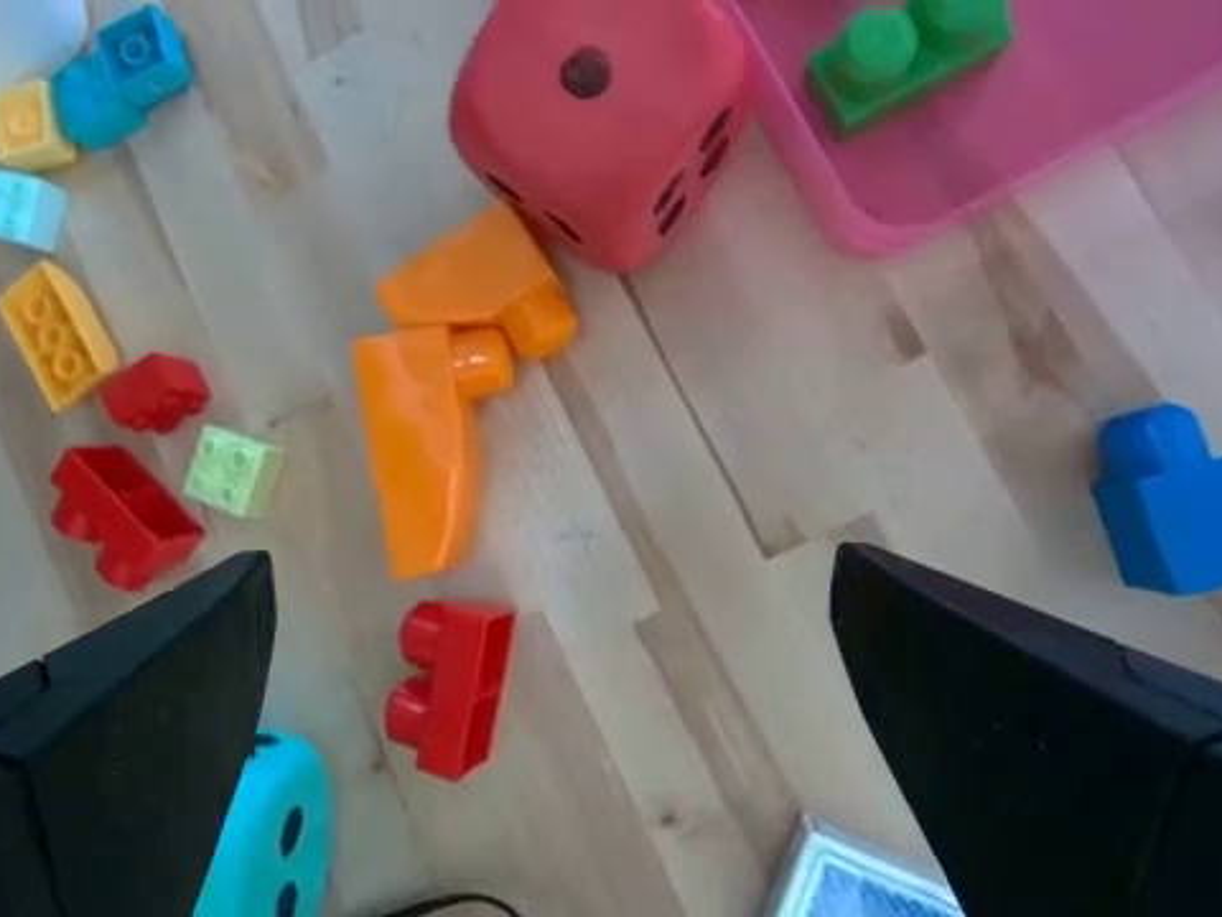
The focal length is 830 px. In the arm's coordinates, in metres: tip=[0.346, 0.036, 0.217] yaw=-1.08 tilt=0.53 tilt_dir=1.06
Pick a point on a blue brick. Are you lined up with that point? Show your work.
Blue brick: at (1187, 520)
Spot straight below the gripper: (697, 548)
Error right in the picture ≈ 0.152 m
Error up in the picture ≈ 0.011 m
Picture right, in the arm's axes = (cos(yaw), sin(yaw)) = (cos(-1.08), sin(-1.08)) = (0.471, -0.882)
Picture up, in the arm's axes = (-sin(yaw), cos(yaw)) = (0.882, 0.471)
Move = error right · picture right + error up · picture up = 0.152 · (0.471, -0.882) + 0.011 · (0.882, 0.471) = (0.081, -0.129) m
New position = tip + move = (0.346, 0.036) + (0.081, -0.129) = (0.427, -0.093) m
Distance to move = √(0.081² + (-0.129)²) = 0.152 m
Lined up (within 0.02 m)? 0.152 ≥ 0.02, so no
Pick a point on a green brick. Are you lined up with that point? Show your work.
Green brick: at (235, 462)
Spot straight below the gripper: (697, 548)
Error right in the picture ≈ -0.189 m
Error up in the picture ≈ 0.034 m
Picture right, in the arm's axes = (cos(yaw), sin(yaw)) = (cos(-1.08), sin(-1.08)) = (0.471, -0.882)
Picture up, in the arm's axes = (-sin(yaw), cos(yaw)) = (0.882, 0.471)
Move = error right · picture right + error up · picture up = -0.189 · (0.471, -0.882) + 0.034 · (0.882, 0.471) = (-0.059, 0.183) m
New position = tip + move = (0.346, 0.036) + (-0.059, 0.183) = (0.287, 0.219) m
Distance to move = √((-0.059)² + 0.183²) = 0.192 m
Lined up (within 0.02 m)? 0.192 ≥ 0.02, so no
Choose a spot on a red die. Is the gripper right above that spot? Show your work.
Red die: at (596, 113)
Spot straight below the gripper: (697, 548)
Error right in the picture ≈ -0.024 m
Error up in the picture ≈ 0.138 m
Picture right, in the arm's axes = (cos(yaw), sin(yaw)) = (cos(-1.08), sin(-1.08)) = (0.471, -0.882)
Picture up, in the arm's axes = (-sin(yaw), cos(yaw)) = (0.882, 0.471)
Move = error right · picture right + error up · picture up = -0.024 · (0.471, -0.882) + 0.138 · (0.882, 0.471) = (0.110, 0.086) m
New position = tip + move = (0.346, 0.036) + (0.110, 0.086) = (0.456, 0.122) m
Distance to move = √(0.110² + 0.086²) = 0.140 m
Lined up (within 0.02 m)? 0.140 ≥ 0.02, so no
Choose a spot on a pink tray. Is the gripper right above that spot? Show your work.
Pink tray: at (1106, 59)
Spot straight below the gripper: (697, 548)
Error right in the picture ≈ 0.147 m
Error up in the picture ≈ 0.178 m
Picture right, in the arm's axes = (cos(yaw), sin(yaw)) = (cos(-1.08), sin(-1.08)) = (0.471, -0.882)
Picture up, in the arm's axes = (-sin(yaw), cos(yaw)) = (0.882, 0.471)
Move = error right · picture right + error up · picture up = 0.147 · (0.471, -0.882) + 0.178 · (0.882, 0.471) = (0.226, -0.046) m
New position = tip + move = (0.346, 0.036) + (0.226, -0.046) = (0.572, -0.010) m
Distance to move = √(0.226² + (-0.046)²) = 0.231 m
Lined up (within 0.02 m)? 0.231 ≥ 0.02, so no
